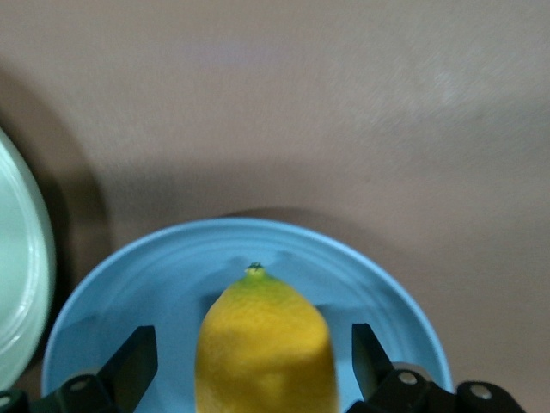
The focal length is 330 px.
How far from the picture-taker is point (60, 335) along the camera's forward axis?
6.13 inches

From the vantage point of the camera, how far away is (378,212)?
0.536ft

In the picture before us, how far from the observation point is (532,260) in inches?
6.48

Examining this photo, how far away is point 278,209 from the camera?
0.165m

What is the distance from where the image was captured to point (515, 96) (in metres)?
0.150

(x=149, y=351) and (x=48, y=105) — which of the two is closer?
(x=149, y=351)

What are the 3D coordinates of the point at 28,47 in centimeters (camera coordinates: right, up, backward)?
(-11.8, 7.6, -15.7)

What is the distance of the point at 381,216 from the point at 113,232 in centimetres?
13.7

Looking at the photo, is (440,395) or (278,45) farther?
(278,45)

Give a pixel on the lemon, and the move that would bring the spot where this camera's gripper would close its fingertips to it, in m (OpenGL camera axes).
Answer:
(261, 349), offset (0.005, 0.008, 0.042)

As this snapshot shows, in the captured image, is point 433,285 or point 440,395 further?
point 433,285

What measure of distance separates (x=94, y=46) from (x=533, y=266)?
239 millimetres

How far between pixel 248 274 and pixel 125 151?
8.6cm

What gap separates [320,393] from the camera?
0.124m

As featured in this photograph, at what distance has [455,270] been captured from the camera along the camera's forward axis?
0.550ft

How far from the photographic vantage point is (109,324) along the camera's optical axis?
166 mm

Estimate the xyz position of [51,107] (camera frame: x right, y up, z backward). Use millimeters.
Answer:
(-110, 49, -162)

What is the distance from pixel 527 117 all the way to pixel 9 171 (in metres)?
0.235
